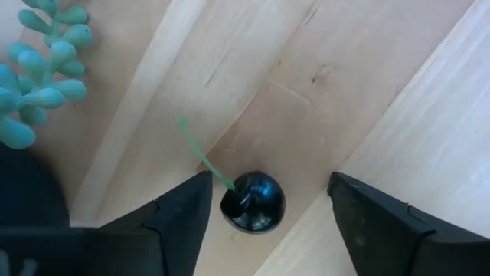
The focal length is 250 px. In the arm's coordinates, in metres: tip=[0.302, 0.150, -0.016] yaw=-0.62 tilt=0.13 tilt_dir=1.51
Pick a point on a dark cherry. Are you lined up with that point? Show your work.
Dark cherry: pixel (253, 201)
Going straight down, the gripper lands at: (270, 183)
Error right in the image: about -0.006 m
Error up in the image: about 0.002 m
Image right, in the arm's axes = (cos(yaw), sin(yaw)) = (cos(-0.62), sin(-0.62)) = (0.814, -0.581)
Image up, in the arm's axes = (-sin(yaw), cos(yaw)) = (0.581, 0.814)
Move = error right * image right + error up * image up = -0.006 * (0.814, -0.581) + 0.002 * (0.581, 0.814) = (-0.004, 0.005) m
Goal = tip + move = (0.302, 0.150) + (-0.004, 0.005) = (0.298, 0.155) m
Length of the move = sqrt((-0.004)^2 + 0.005^2) = 0.006 m
Lined up (within 0.02 m)? 0.006 < 0.02, so yes
